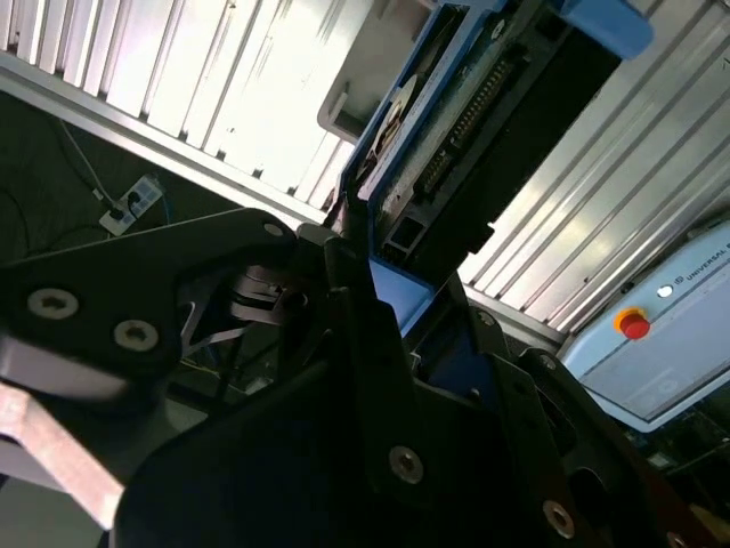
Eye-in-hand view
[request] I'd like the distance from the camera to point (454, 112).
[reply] 5 inches.
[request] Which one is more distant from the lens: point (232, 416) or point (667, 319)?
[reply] Point (667, 319).
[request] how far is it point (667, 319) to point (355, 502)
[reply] 23 inches.
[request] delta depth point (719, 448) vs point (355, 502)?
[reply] 69 inches.
